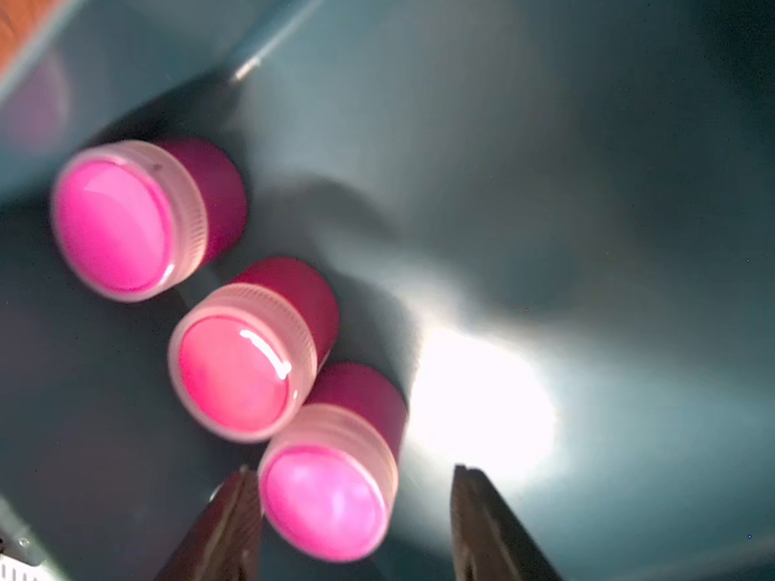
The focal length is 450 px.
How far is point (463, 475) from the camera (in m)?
0.094
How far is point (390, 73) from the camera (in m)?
0.119
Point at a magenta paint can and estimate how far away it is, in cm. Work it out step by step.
Position in the image: (249, 347)
Opposite edges: (212, 293), (304, 401)
Apparent size = sqrt((304 - 212)**2 + (401 - 293)**2) = 142 px
True size ~ 3.4 cm
Distance = focal length * true size / apparent size = 450 * 3.4 / 142 = 10.8 cm
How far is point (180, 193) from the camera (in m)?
0.108
